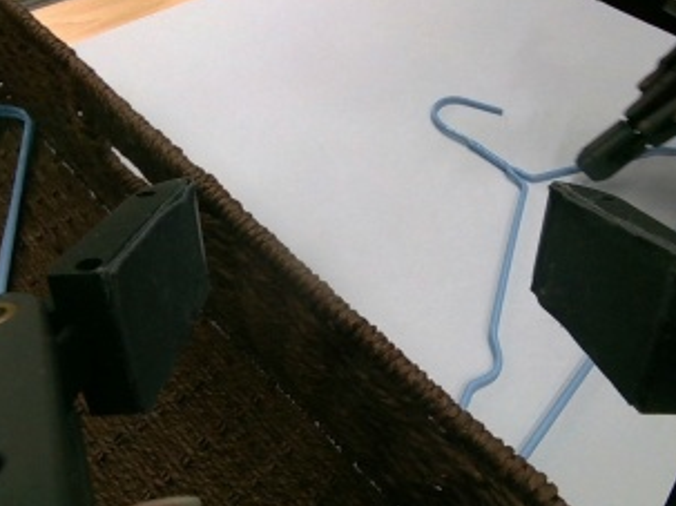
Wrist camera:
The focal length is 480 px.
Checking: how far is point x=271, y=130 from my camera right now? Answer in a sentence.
Point x=271, y=130 sits about 35.1 centimetres away.

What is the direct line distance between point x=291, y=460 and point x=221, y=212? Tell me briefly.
About 12.6 centimetres.

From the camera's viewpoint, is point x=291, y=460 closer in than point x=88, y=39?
Yes

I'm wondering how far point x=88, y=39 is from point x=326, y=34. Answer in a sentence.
My estimate is 19.9 centimetres.

